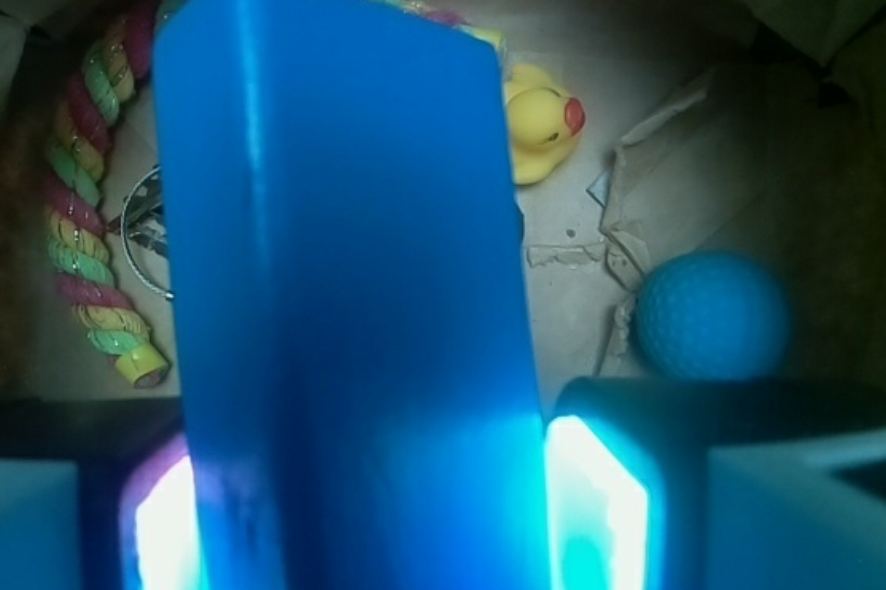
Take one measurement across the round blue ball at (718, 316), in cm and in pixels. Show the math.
Actual span ≈ 4.0 cm
Endpoints: (633, 316), (788, 316)
Span in the image = 788 - 633 = 155 px
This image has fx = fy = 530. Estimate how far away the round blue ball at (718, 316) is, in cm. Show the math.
Depth = focal length × actual span / span in the image = 530 × 4.0 / 155 = 13.7 cm
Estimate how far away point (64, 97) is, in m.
0.163
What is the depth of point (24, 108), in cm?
16.4
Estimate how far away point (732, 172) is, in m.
0.159
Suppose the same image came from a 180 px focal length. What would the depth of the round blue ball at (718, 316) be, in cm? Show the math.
Depth = focal length × actual span / span in the image = 180 × 4.0 / 155 = 4.6 cm
